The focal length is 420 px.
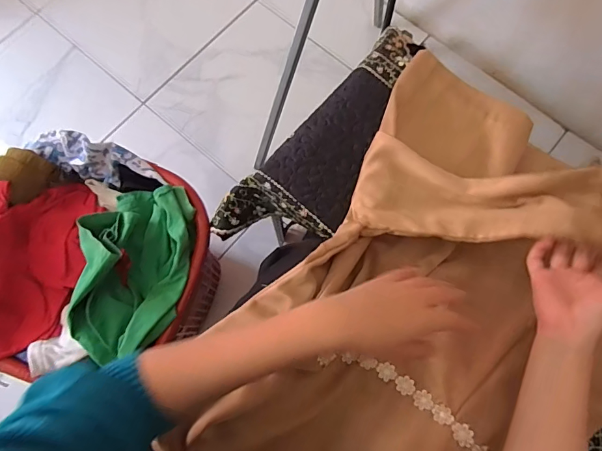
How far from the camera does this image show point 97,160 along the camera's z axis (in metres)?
0.73

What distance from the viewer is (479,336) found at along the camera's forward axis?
0.51m

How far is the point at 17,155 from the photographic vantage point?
739 millimetres

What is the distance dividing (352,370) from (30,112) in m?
1.26

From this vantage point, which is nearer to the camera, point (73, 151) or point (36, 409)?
point (36, 409)

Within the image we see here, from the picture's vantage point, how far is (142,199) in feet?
2.41

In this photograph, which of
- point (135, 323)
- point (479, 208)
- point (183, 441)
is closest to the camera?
point (183, 441)

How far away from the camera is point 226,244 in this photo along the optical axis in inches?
44.38

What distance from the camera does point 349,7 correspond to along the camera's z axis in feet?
4.57

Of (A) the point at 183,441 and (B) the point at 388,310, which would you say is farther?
(A) the point at 183,441

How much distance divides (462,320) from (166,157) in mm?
966

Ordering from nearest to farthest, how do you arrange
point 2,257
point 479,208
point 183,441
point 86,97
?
point 183,441
point 479,208
point 2,257
point 86,97

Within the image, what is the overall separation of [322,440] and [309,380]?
0.219 feet

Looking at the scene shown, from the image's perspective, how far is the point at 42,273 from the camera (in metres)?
0.75

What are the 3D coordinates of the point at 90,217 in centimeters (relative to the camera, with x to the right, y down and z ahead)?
(-35.7, -1.4, 70.9)

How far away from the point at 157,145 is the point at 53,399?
1000 mm

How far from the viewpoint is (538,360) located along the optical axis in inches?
16.58

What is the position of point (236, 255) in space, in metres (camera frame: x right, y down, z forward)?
(-0.175, 0.082, 1.136)

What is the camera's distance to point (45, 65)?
1.28 meters

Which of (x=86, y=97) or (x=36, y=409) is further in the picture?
(x=86, y=97)

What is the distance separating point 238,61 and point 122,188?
29.61 inches

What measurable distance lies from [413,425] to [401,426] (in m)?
0.01

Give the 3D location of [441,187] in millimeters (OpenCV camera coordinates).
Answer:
(190, -51, 562)
